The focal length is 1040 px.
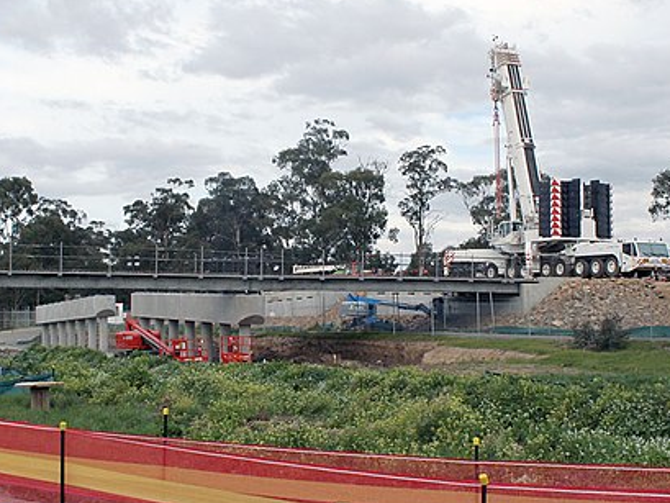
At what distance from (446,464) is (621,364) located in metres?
24.7

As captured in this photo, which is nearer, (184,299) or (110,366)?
(110,366)

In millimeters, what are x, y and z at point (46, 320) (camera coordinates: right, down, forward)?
(-20421, 4878, 73183)

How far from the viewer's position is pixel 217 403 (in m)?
25.4

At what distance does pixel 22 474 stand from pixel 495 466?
579cm

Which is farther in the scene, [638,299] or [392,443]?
[638,299]

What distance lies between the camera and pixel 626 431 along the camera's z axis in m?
20.6

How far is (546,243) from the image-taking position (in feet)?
199

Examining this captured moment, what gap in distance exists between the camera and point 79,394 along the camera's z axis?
28.7 m

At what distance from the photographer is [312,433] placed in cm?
1990

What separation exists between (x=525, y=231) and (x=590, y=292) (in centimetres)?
645

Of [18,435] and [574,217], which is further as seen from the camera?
[574,217]

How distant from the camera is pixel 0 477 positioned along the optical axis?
13090 millimetres

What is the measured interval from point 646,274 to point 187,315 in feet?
85.5

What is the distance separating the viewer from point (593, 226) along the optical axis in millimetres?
61157

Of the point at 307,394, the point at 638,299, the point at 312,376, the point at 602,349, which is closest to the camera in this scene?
the point at 307,394

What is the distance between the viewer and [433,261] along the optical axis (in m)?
67.5

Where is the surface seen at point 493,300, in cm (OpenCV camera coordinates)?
(938, 291, 6203)

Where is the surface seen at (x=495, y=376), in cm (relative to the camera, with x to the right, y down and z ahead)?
(428, 333, 2806)

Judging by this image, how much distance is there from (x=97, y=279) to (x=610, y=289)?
1074 inches

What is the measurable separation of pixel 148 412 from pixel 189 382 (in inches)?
258

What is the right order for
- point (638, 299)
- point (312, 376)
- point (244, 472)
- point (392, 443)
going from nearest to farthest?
point (244, 472), point (392, 443), point (312, 376), point (638, 299)

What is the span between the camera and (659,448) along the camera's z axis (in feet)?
57.5
